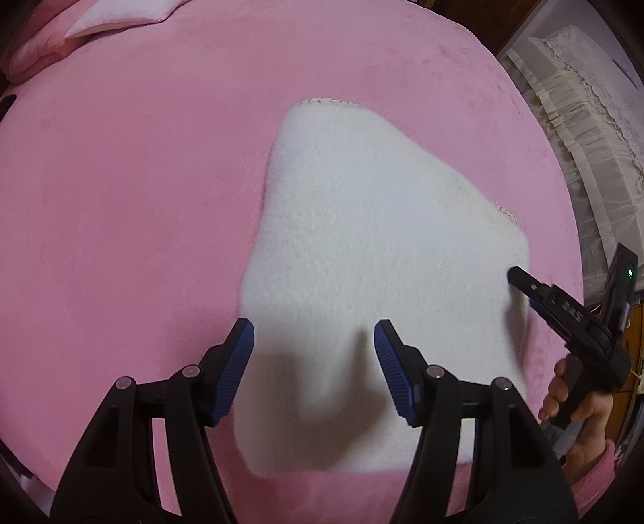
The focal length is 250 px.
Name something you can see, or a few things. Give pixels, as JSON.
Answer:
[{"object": "pink plush bed cover", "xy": [120, 181]}, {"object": "fluffy white folded garment", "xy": [362, 262]}]

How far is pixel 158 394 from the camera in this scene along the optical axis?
0.213ft

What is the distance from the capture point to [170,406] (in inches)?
2.22

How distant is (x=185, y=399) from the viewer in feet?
0.201
